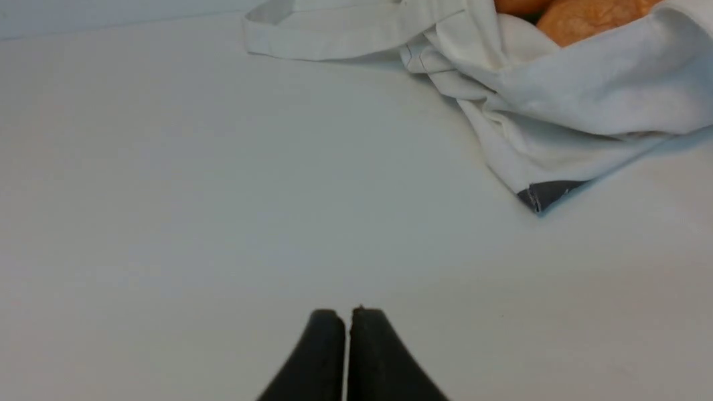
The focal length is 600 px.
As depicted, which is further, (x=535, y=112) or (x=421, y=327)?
(x=535, y=112)

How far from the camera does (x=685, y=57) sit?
33.6 cm

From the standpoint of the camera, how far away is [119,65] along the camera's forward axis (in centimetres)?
48.8

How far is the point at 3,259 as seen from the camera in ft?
1.073

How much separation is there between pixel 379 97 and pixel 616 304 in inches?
8.45

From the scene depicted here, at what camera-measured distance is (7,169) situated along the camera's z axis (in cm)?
38.9

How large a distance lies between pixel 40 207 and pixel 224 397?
185 millimetres

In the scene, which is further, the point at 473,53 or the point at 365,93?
the point at 365,93

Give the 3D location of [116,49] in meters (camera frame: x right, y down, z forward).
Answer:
(-0.203, -0.128, 0.508)

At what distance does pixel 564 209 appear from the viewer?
335 millimetres

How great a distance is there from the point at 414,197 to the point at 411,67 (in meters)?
0.121

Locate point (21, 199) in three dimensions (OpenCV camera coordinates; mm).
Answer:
(-205, -1, 366)

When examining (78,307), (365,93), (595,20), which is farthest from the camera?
(365,93)

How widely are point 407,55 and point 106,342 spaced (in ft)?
0.892

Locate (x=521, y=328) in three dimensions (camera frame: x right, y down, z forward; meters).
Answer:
(0.075, 0.058, 0.278)

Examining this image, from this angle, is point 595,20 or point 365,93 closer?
point 595,20

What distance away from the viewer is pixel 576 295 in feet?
0.955

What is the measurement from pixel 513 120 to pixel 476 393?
172 mm

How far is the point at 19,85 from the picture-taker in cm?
47.1

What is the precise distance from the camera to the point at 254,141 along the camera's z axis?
1.305ft

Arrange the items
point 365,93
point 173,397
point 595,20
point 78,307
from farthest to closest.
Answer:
point 365,93 > point 595,20 > point 78,307 > point 173,397

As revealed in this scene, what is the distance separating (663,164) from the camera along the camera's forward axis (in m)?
0.359

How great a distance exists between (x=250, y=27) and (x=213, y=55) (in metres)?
0.038
